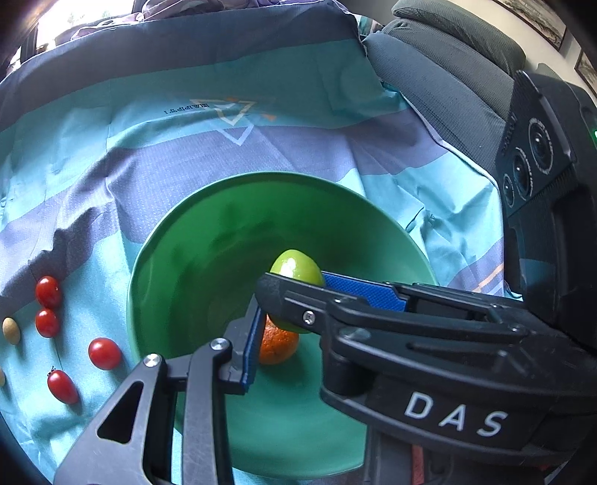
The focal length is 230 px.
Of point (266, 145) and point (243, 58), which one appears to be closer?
point (266, 145)

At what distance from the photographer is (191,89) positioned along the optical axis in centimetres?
35.0

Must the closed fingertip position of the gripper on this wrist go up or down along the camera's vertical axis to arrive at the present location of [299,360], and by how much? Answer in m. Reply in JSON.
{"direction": "down", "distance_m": 0.057}

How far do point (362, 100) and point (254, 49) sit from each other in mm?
281

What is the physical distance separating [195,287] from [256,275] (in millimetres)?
55

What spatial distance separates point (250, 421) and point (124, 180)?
27.0 cm

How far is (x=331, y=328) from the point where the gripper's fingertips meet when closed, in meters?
0.072

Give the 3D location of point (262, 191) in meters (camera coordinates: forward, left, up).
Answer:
(0.176, 0.029, 0.042)

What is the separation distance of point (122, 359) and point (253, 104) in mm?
469

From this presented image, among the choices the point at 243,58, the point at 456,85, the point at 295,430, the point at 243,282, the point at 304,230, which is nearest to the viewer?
the point at 295,430

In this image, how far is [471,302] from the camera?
0.082 m

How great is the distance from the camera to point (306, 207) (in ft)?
0.650

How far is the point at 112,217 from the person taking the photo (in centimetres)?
15.2

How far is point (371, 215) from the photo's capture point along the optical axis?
186 millimetres

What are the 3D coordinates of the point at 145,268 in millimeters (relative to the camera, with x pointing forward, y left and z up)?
(105, 84, -13)

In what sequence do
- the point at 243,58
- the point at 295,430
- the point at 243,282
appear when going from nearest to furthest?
the point at 295,430 → the point at 243,282 → the point at 243,58

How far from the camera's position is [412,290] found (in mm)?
110

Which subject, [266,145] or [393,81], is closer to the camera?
[266,145]

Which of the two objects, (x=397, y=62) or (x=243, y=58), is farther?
(x=397, y=62)

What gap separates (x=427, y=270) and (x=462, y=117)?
554 mm

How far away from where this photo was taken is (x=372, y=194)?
1.139 feet

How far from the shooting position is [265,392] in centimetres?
14.3

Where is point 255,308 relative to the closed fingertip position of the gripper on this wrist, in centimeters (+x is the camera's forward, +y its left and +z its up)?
(-3.2, 1.9, 0.6)

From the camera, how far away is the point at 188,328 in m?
0.147

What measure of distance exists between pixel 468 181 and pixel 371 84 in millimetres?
328

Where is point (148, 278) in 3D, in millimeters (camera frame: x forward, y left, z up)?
(107, 84, -19)

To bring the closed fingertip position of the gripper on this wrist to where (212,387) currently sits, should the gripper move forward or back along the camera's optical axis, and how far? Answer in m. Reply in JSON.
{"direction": "back", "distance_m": 0.076}
